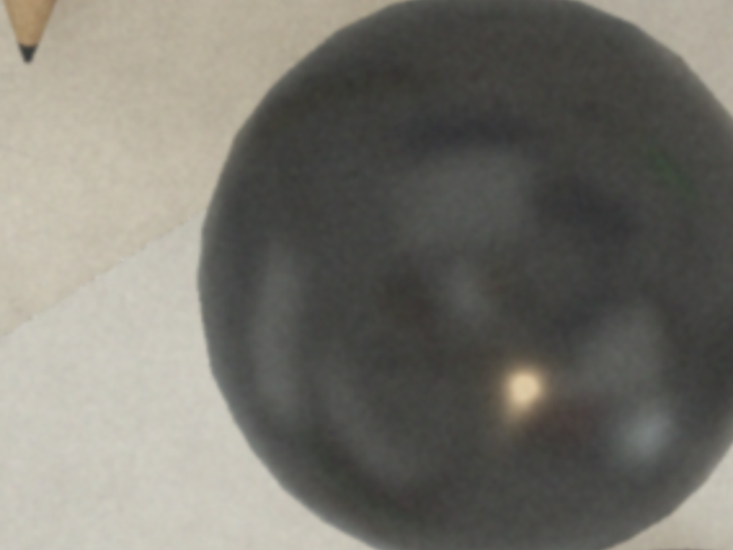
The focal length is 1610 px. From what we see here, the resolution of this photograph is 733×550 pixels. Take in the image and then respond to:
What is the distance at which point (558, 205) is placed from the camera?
154 mm

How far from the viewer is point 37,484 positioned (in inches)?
10.02

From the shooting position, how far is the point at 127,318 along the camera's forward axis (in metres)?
0.24

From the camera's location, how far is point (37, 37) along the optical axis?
0.21 metres

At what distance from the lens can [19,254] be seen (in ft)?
0.76

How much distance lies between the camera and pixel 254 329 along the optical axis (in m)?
0.17

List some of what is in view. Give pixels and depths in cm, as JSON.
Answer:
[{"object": "ball", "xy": [491, 280], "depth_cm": 15.3}]
